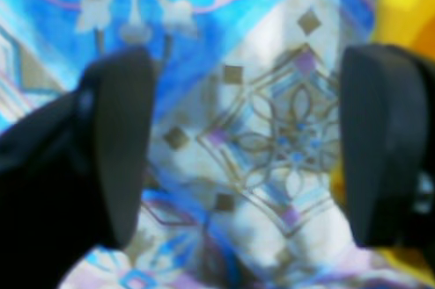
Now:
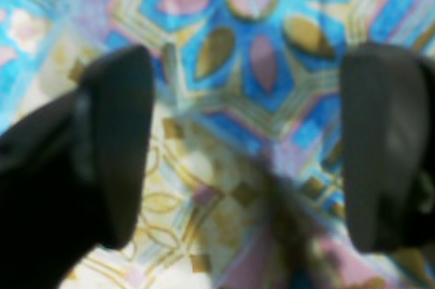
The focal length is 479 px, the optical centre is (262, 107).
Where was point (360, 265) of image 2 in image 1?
out of view
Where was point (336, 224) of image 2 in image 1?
out of view
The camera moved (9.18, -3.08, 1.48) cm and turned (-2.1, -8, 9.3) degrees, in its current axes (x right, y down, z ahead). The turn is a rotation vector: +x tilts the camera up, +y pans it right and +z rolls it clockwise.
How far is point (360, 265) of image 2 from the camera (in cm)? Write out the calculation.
In image 1: out of view, so can't triangulate
Estimated depth ~ 16.6 cm
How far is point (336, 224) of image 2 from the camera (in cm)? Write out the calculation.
In image 1: out of view, so can't triangulate
Estimated depth ~ 16.2 cm
